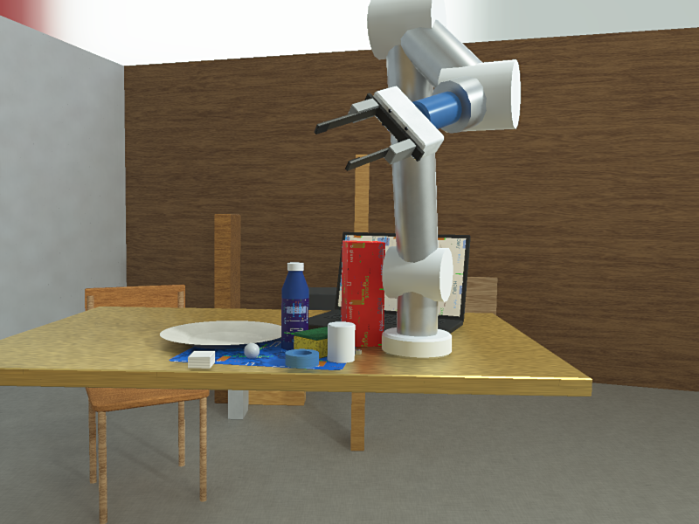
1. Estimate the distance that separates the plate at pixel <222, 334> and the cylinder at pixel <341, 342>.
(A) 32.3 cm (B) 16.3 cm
(A)
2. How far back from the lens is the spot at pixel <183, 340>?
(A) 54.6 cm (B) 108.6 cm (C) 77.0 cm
(B)
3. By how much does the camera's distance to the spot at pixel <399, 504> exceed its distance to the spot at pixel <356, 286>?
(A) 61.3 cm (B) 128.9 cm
(B)
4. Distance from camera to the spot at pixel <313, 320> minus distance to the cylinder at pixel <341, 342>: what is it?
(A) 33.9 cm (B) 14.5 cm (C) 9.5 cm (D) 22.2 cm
(A)
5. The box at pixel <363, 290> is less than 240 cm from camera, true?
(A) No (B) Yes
(B)
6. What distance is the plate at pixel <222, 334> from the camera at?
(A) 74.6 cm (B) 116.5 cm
(B)
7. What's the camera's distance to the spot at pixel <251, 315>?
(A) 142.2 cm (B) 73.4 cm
(A)
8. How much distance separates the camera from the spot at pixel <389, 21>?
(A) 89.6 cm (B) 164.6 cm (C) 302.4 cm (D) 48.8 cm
(A)
